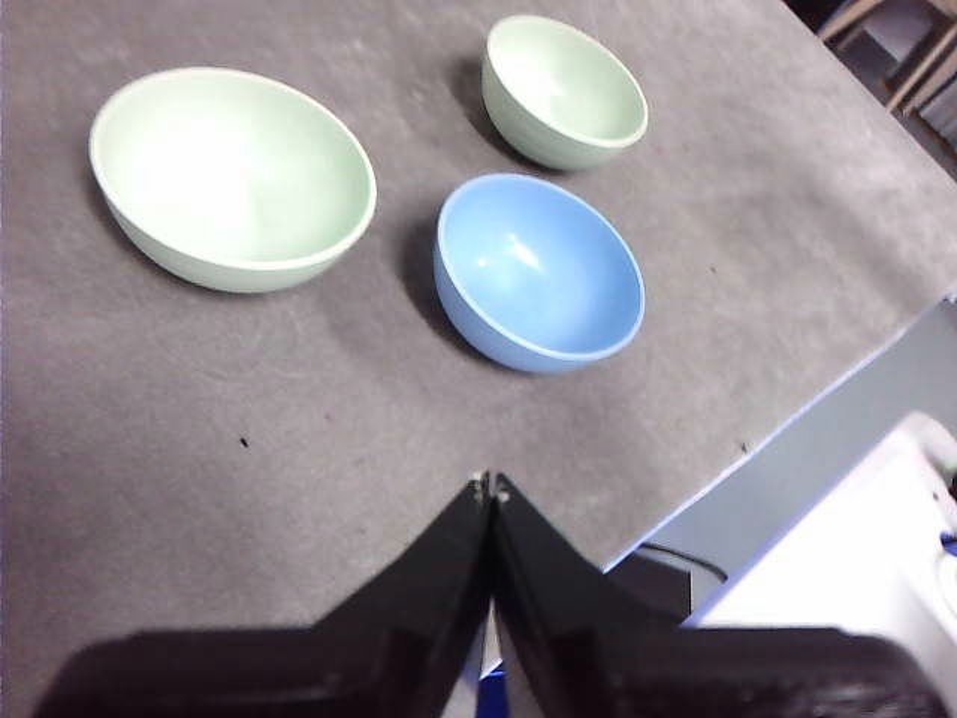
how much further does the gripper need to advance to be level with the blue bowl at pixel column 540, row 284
roughly 0.33 m
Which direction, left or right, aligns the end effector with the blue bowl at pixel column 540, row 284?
right
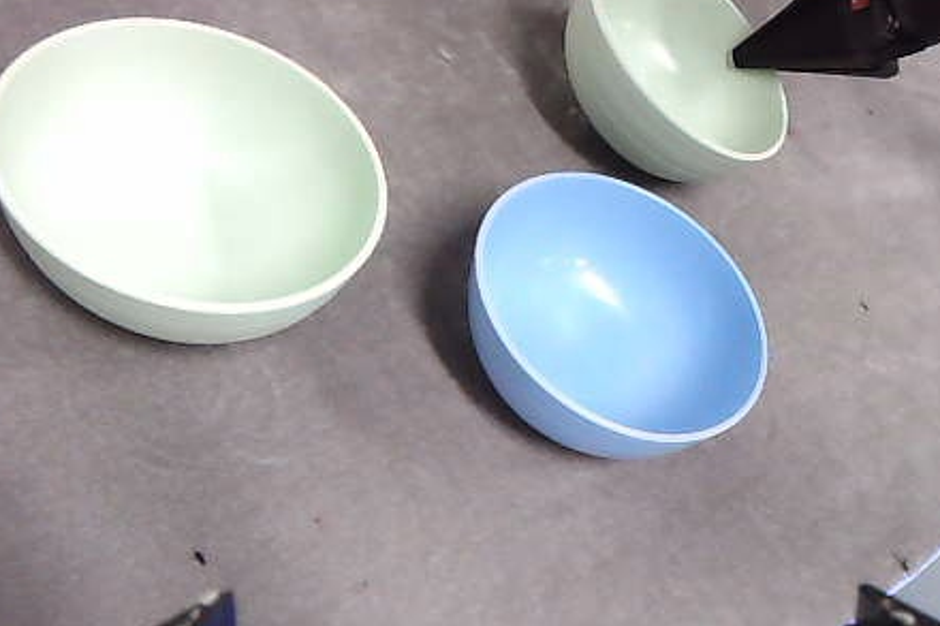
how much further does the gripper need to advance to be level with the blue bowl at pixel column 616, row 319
roughly 0.34 m
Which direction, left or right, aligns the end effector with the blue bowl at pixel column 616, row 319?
right
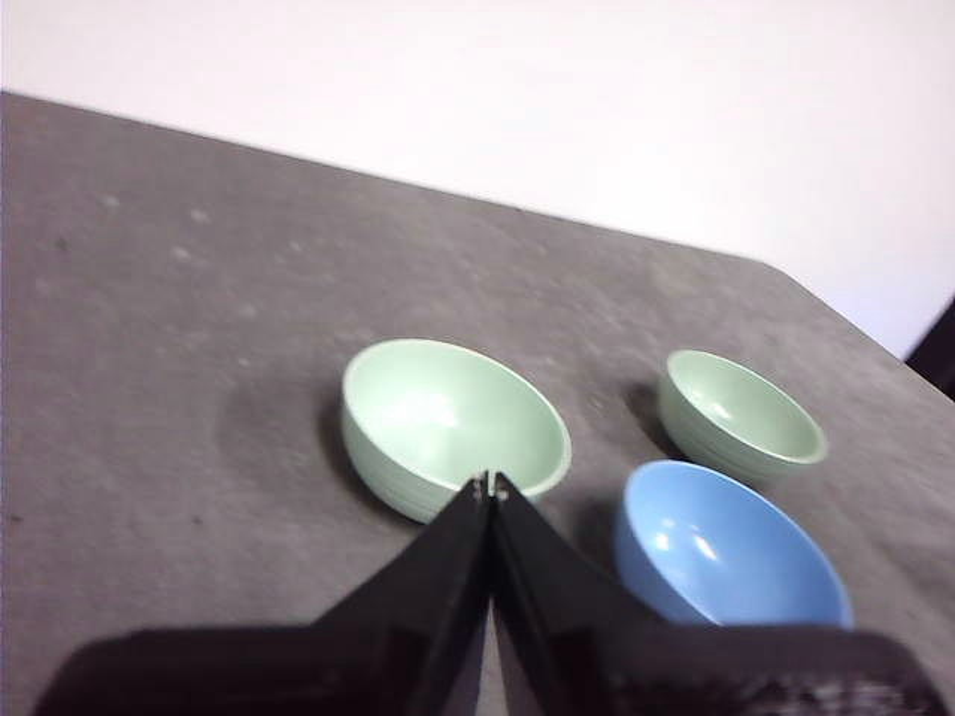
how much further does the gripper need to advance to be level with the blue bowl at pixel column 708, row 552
roughly 0.25 m
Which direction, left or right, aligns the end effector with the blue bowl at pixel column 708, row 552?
right
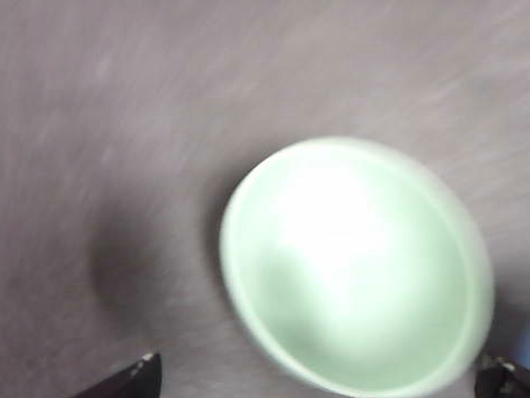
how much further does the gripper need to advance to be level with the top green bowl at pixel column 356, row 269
roughly 0.18 m
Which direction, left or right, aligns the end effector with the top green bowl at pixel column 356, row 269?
right
